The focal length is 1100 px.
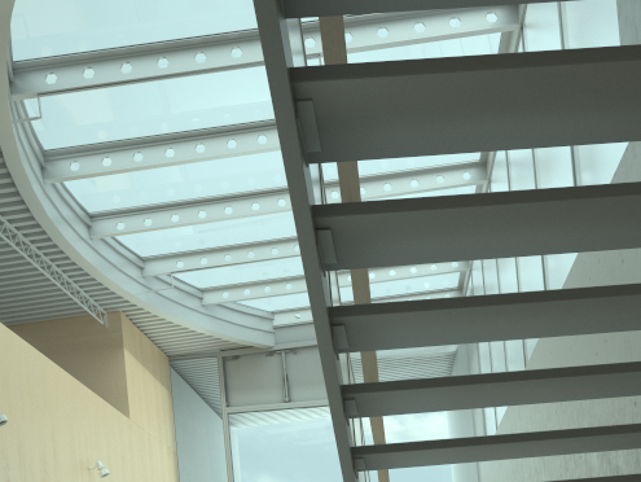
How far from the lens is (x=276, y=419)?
17.7 metres

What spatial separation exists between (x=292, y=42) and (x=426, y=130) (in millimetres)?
613

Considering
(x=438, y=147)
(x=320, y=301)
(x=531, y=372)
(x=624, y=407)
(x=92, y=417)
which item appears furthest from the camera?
(x=92, y=417)

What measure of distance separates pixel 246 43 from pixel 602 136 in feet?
22.8

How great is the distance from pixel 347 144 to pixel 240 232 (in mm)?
11189

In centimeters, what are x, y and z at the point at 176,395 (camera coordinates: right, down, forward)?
(-229, 237, 1793)

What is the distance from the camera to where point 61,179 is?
11.7 metres

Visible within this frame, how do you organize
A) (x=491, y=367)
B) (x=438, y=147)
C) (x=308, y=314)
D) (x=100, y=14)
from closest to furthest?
(x=438, y=147) → (x=100, y=14) → (x=491, y=367) → (x=308, y=314)

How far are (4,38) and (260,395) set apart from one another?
10027 millimetres

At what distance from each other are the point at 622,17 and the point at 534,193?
9.63ft

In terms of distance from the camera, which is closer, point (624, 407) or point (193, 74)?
point (624, 407)

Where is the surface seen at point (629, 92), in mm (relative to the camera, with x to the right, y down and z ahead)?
(832, -388, 3167)

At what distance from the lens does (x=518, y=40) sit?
33.5ft

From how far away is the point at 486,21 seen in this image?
10040mm

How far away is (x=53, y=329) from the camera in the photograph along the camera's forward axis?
15294 mm

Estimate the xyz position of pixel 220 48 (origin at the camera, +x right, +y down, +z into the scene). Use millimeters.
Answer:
(-771, -1451, 10109)

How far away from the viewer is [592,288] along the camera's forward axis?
3.82m

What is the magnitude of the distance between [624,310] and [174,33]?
21.6ft

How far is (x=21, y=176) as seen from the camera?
1076cm

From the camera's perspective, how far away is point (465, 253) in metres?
3.81

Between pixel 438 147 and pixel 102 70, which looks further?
pixel 102 70

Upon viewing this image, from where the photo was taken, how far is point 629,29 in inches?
232
